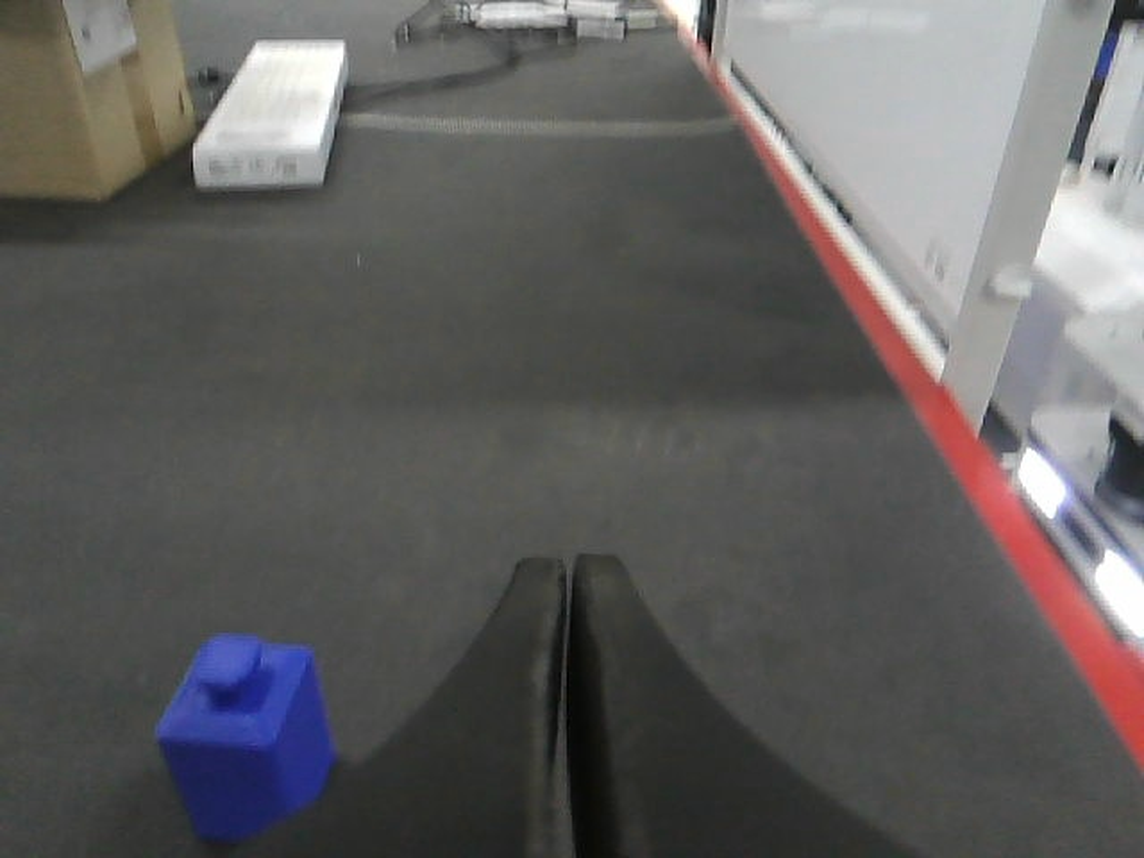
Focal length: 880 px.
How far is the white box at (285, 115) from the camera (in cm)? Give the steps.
Physical size ≈ 14.5 cm
Edge pixels: (213, 115), (336, 115)
Apparent size = 336 − 213 = 123 px
Depth = focal length × physical size ÷ apparent size = 880 × 14.5 ÷ 123 = 103.7 cm
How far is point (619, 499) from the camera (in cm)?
54.6
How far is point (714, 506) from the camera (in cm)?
54.3
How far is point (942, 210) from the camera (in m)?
0.709
